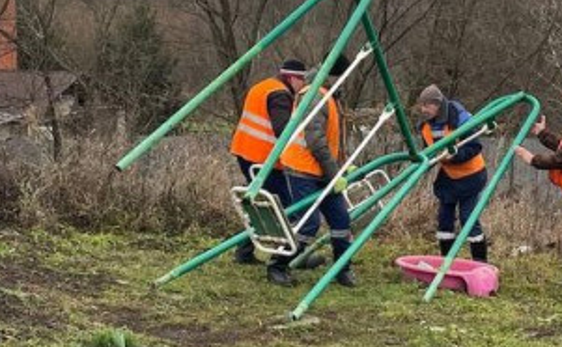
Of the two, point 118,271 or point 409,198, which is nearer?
point 118,271

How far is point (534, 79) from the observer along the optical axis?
62.1ft

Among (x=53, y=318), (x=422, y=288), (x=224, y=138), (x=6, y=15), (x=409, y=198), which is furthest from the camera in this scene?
(x=6, y=15)

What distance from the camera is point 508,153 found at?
7682 mm

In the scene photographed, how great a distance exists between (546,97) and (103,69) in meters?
10.1

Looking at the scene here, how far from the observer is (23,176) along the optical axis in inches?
363

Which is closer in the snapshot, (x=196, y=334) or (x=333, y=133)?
(x=196, y=334)

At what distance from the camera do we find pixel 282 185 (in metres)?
8.06

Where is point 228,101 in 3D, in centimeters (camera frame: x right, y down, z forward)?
(-80, -110, 1499)

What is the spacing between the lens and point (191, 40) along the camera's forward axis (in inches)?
637

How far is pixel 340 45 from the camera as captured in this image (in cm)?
624

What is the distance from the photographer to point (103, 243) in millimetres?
8410

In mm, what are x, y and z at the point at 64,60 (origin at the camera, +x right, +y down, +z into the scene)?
(-3442, -1796, 15705)

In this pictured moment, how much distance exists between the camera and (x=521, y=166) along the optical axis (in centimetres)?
1720

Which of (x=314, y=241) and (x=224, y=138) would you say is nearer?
(x=314, y=241)

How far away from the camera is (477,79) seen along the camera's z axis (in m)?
18.0

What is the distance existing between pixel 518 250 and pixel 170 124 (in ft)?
16.2

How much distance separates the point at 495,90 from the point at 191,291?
1220 centimetres

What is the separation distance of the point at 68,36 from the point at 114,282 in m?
10.4

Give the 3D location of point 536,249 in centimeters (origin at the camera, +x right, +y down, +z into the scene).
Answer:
(259, 77, 983)

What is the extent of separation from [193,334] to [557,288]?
3.25 m

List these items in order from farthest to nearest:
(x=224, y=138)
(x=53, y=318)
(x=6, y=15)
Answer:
(x=6, y=15)
(x=224, y=138)
(x=53, y=318)

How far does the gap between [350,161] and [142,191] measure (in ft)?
10.2
